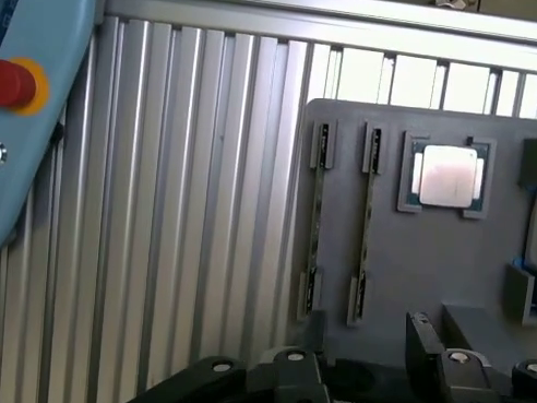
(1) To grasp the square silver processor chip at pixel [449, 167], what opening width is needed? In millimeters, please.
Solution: 38 millimeters
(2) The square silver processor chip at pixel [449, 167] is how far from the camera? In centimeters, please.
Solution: 30.0 centimeters
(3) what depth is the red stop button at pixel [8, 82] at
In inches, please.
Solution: 10.3 inches
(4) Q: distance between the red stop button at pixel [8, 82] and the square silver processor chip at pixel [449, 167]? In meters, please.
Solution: 0.288 meters
